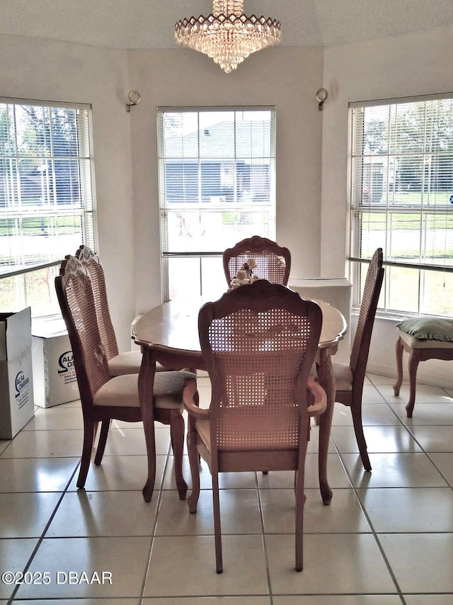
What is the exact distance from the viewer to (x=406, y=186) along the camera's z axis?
4.87 m

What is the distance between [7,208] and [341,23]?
8.90ft

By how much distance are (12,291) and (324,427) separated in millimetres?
2527

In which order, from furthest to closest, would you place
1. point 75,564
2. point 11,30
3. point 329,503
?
point 11,30, point 329,503, point 75,564

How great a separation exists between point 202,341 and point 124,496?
1.19 m

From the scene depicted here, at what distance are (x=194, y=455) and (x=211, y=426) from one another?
1.61 ft

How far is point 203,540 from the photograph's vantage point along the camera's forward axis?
2791 mm

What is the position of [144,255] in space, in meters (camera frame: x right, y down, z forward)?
(-0.65, -0.37, 5.25)

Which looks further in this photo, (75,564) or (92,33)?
(92,33)

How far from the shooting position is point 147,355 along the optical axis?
3033 mm

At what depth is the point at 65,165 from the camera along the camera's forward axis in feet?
15.9

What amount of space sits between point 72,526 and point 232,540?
2.32 feet

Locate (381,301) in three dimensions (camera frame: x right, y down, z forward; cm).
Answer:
(119, -1, 512)

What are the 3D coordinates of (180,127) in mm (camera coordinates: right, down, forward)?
(-348, -1329, 5051)

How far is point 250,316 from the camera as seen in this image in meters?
2.38

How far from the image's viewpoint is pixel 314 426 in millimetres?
4125

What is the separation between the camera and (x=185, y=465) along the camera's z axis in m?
3.51

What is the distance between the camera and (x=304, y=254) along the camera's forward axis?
17.2 ft

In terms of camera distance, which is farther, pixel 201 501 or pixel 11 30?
pixel 11 30

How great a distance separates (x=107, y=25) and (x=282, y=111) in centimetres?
141

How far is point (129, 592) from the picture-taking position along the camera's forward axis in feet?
8.00

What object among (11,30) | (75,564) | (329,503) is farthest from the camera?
(11,30)

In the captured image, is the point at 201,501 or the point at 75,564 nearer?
the point at 75,564
